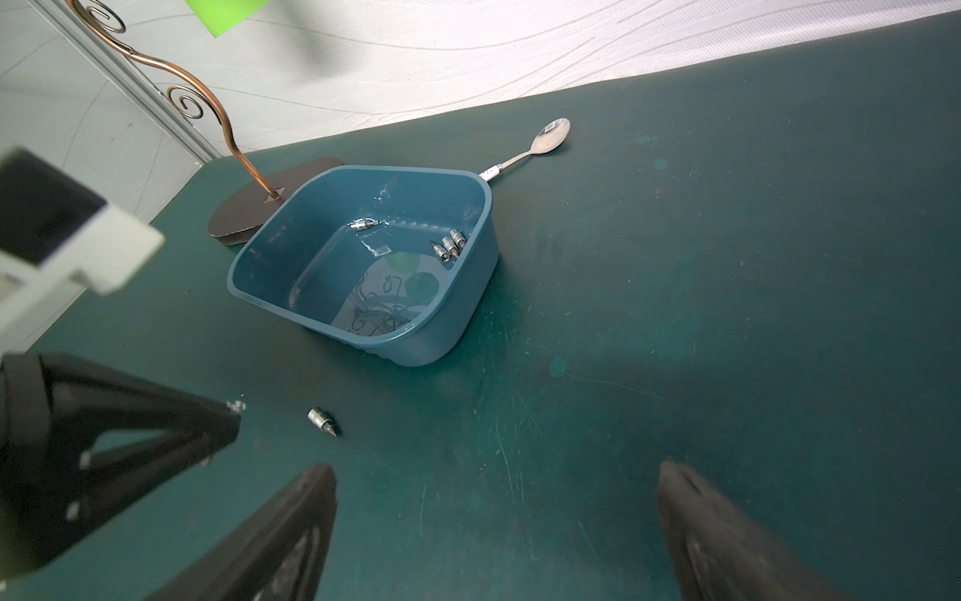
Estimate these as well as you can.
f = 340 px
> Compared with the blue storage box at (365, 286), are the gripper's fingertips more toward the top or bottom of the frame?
Bottom
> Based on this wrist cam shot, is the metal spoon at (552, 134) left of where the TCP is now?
No
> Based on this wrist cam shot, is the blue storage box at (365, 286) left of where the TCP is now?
Yes
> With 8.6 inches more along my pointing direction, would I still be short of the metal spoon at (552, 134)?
Yes
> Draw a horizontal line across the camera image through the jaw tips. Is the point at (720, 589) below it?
Yes
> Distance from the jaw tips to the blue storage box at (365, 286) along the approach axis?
Around 25.3 centimeters
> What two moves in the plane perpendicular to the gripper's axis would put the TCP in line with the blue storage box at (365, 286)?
12.7 centimeters to the left / 6.1 centimeters down
